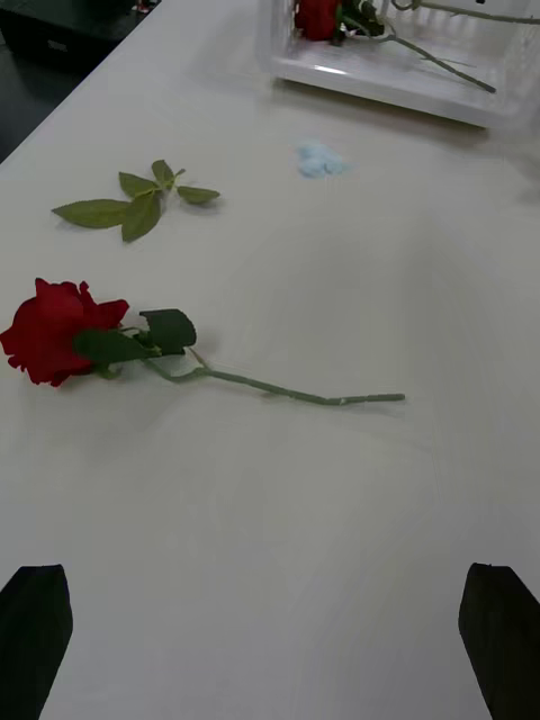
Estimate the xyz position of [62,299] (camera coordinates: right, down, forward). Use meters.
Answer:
(-0.147, -0.043, 0.315)

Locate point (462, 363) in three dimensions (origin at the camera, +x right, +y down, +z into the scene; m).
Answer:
(0.175, 0.003, 0.393)

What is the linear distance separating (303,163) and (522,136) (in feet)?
1.054

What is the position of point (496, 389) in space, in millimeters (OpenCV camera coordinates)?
(200, 26, 383)

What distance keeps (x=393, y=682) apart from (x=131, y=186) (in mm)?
488

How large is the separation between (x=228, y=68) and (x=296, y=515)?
60.8 cm

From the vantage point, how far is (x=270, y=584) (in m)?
0.291

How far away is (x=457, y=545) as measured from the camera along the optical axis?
31.3 centimetres

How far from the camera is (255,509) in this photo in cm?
31.5

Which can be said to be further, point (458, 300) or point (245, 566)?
point (458, 300)

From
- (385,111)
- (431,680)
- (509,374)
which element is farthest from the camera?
(385,111)

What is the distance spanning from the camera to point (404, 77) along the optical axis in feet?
2.067

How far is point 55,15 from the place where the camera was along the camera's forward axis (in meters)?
1.775

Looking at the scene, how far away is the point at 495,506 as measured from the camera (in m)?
0.330

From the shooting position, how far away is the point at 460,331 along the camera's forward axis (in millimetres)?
412

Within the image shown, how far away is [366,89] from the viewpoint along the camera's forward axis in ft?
1.838

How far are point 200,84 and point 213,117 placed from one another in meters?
0.076

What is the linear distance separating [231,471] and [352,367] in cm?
13.7

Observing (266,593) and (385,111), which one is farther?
(385,111)

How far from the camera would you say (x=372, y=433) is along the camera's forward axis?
0.351 meters

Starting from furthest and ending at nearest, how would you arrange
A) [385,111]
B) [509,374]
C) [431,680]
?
[385,111] → [509,374] → [431,680]

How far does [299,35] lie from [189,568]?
0.733 metres

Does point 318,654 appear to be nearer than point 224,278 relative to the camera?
Yes
